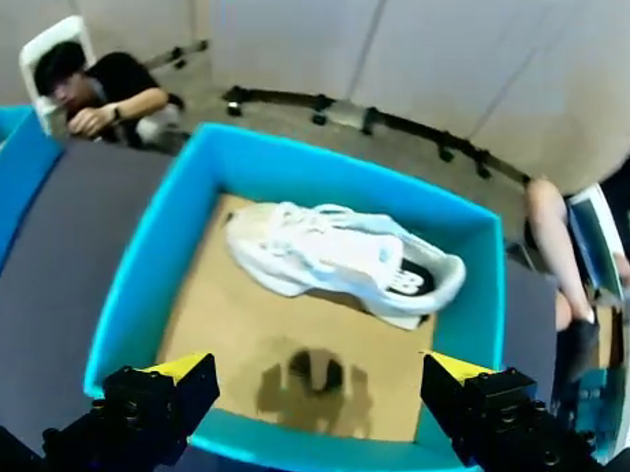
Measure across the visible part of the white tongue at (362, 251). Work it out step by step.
Actual size ≈ 9.2 cm
Opposite edges: (321, 235), (399, 267)
Size in pixels = sqrt((399 - 321)^2 + (267 - 235)^2) = 84 px
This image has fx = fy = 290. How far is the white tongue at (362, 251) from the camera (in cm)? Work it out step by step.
Distance from the camera = focal length * actual size / size in pixels = 290 * 9.2 / 84 = 31.8 cm
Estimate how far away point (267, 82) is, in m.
1.447
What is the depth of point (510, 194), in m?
1.683
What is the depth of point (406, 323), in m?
0.362
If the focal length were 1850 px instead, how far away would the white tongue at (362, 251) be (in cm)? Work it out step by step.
Distance from the camera = focal length * actual size / size in pixels = 1850 * 9.2 / 84 = 202.6 cm
